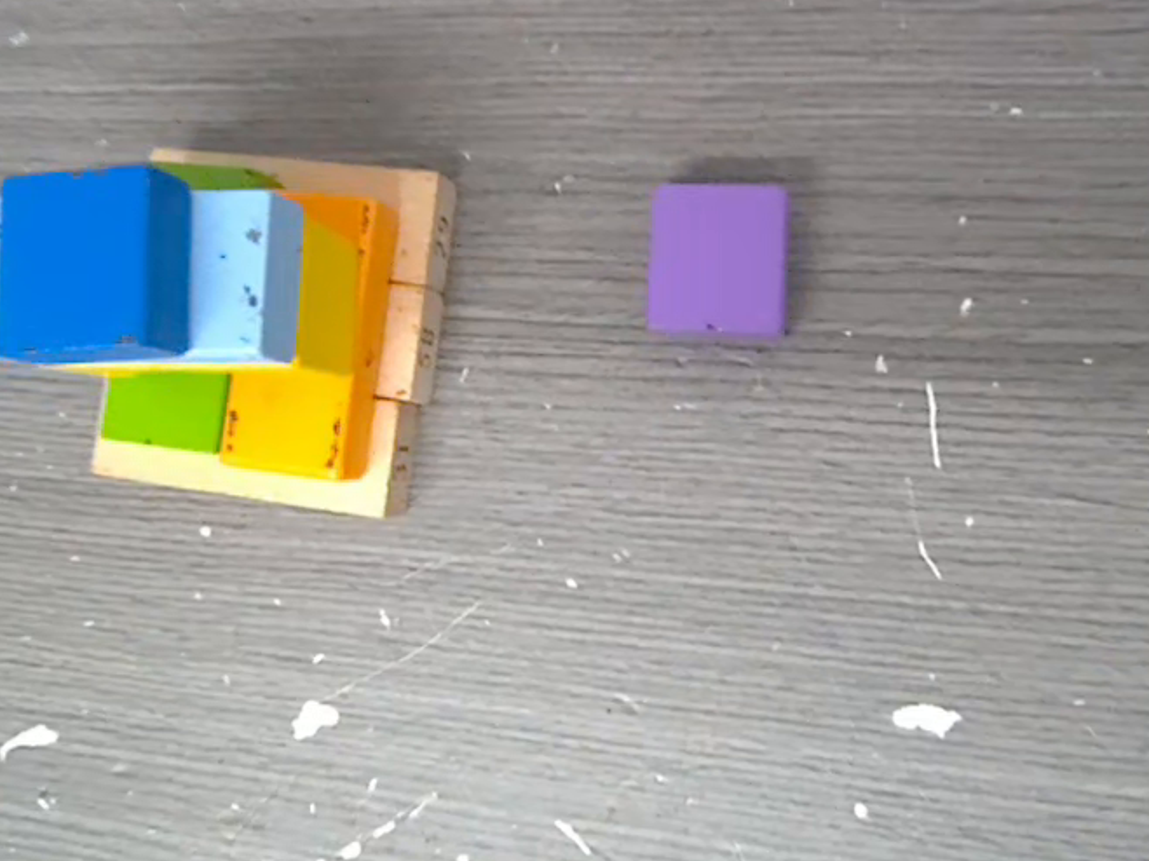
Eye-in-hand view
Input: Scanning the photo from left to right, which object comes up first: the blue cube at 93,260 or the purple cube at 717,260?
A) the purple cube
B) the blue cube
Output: B)
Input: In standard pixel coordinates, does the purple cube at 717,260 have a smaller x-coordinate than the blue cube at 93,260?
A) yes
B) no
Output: B)
